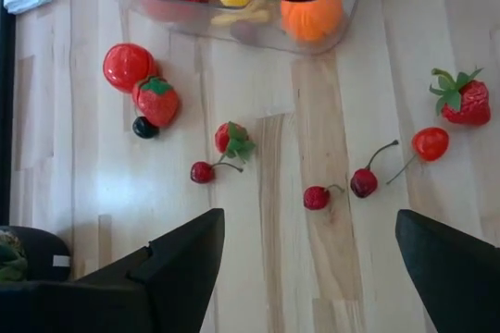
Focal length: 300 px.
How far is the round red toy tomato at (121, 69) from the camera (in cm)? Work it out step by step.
Physical size ≈ 5.2 cm
Edges: (107, 79), (147, 52)
Size in pixels = √((147 - 107)² + (79 - 52)²) = 48 px
Depth = focal length × physical size / size in pixels = 300 × 5.2 / 48 = 32.5 cm
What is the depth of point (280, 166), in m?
0.28
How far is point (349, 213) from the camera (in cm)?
25.1
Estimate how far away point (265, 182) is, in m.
0.28
